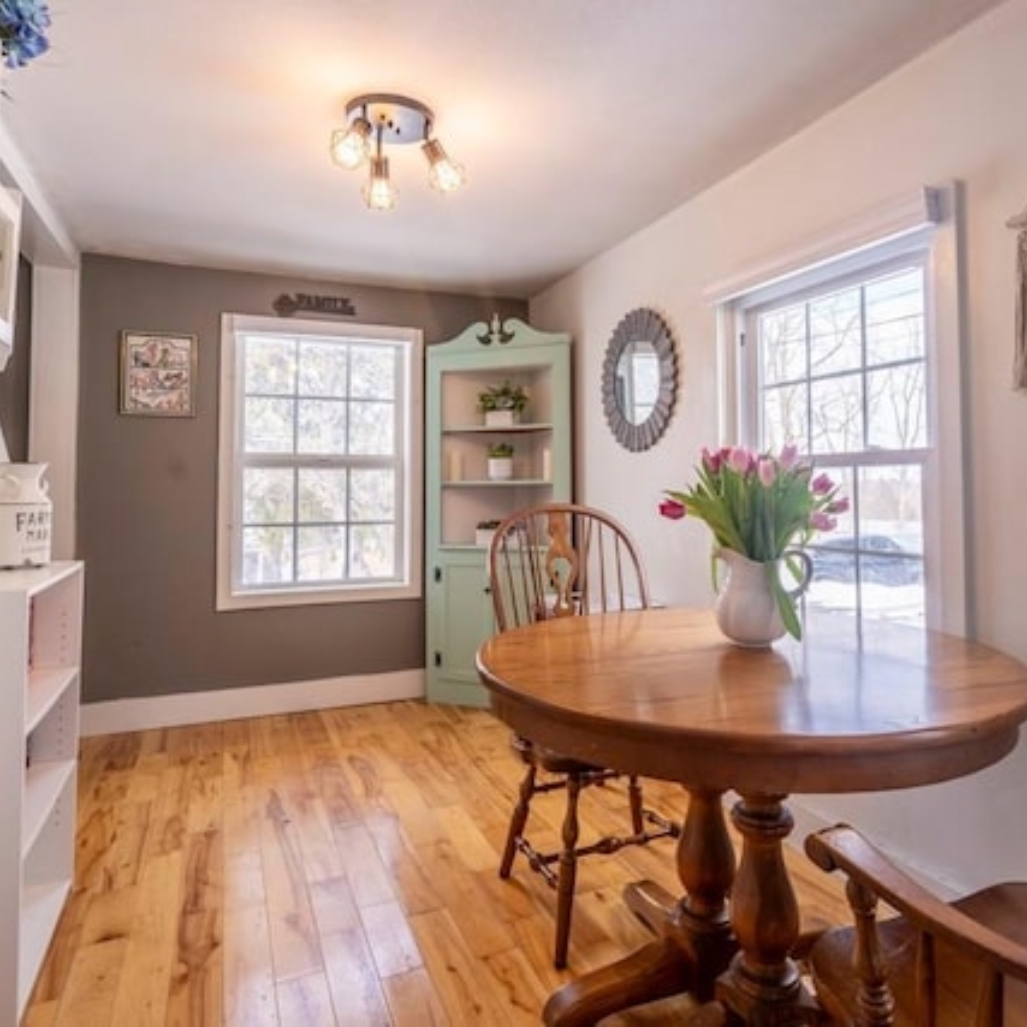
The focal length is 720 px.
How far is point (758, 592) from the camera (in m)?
1.506
